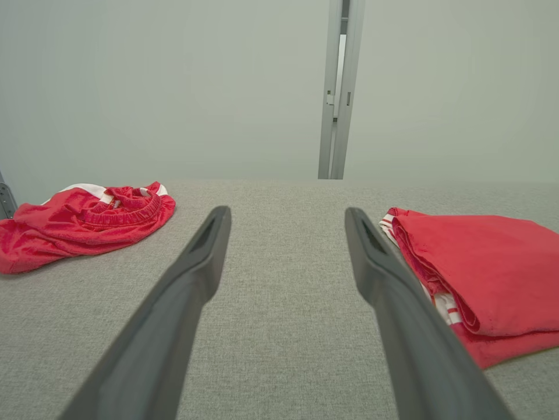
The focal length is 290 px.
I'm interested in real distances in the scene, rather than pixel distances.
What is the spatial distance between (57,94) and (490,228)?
101.4cm

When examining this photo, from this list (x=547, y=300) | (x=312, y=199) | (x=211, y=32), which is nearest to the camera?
(x=547, y=300)

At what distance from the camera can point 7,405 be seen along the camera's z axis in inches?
7.75

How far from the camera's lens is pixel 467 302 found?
23.2 centimetres

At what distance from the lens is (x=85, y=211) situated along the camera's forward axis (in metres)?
0.36

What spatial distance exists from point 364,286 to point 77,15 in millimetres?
934

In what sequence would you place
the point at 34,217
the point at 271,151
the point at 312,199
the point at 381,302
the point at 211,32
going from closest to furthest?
the point at 381,302 → the point at 34,217 → the point at 312,199 → the point at 211,32 → the point at 271,151

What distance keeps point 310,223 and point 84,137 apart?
77.8 cm

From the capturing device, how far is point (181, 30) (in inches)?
27.24

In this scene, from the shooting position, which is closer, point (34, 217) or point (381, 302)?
point (381, 302)

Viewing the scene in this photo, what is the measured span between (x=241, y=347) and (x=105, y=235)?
8.47 inches

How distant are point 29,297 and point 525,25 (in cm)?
113.7

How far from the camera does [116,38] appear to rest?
0.70m

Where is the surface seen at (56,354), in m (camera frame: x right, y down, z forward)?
(-0.184, 0.119, 0.230)

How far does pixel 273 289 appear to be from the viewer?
0.947 feet

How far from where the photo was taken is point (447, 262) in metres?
0.28

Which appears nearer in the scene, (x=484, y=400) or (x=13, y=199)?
(x=484, y=400)

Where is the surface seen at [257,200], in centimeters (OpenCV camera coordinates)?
(-3.5, -1.5, 45.2)

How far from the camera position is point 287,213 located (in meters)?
0.41

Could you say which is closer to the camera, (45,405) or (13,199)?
(45,405)

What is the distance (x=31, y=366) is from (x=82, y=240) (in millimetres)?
140

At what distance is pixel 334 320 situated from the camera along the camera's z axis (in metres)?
0.26

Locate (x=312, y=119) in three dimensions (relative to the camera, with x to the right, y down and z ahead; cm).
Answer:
(9.5, -26.0, 80.7)
